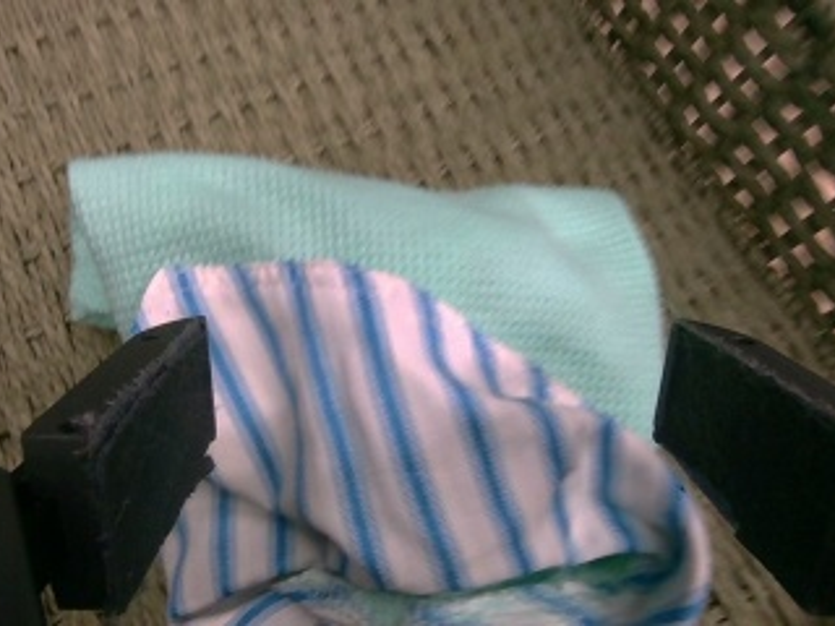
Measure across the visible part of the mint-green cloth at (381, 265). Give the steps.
True size ≈ 16.9 cm
Opposite edges: (73, 205), (659, 320)
Size in the image = √((659 - 73)² + (320 - 205)²) = 597 px
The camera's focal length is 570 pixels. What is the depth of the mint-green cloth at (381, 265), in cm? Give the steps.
Depth = focal length · true size / size in the image = 570 · 16.9 / 597 = 16.1 cm
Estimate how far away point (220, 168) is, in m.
0.154
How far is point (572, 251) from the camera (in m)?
0.168
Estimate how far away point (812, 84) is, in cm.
14.6
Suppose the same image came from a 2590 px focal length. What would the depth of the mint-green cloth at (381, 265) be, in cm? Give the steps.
Depth = focal length · true size / size in the image = 2590 · 16.9 / 597 = 73.3 cm
